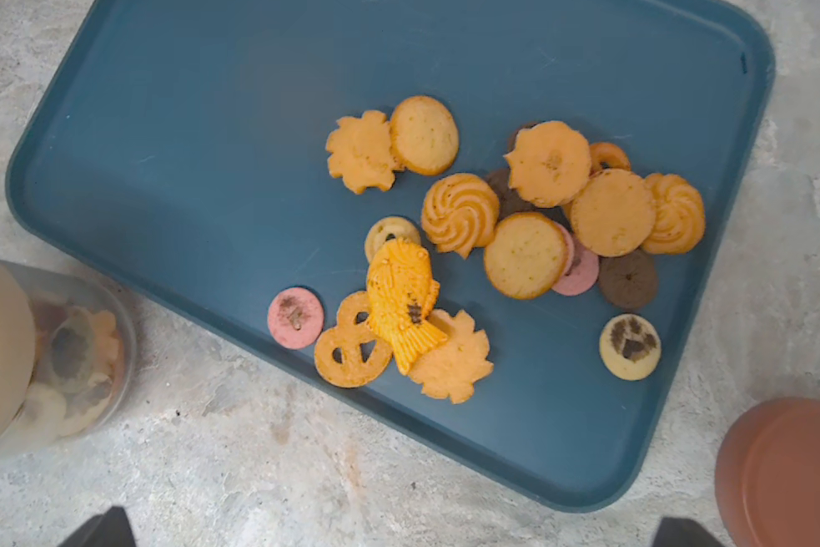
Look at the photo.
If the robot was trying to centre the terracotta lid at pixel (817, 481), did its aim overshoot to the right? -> no
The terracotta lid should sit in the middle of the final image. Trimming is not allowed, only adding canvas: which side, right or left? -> right
